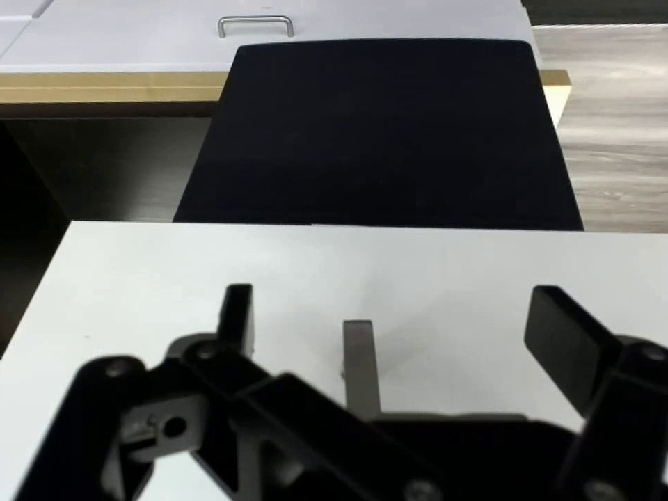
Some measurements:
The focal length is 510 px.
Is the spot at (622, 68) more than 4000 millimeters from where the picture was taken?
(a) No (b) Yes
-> a
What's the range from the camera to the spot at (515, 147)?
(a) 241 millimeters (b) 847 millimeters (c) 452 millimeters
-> c
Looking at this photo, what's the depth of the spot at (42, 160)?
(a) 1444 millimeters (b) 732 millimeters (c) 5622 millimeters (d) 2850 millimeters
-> b
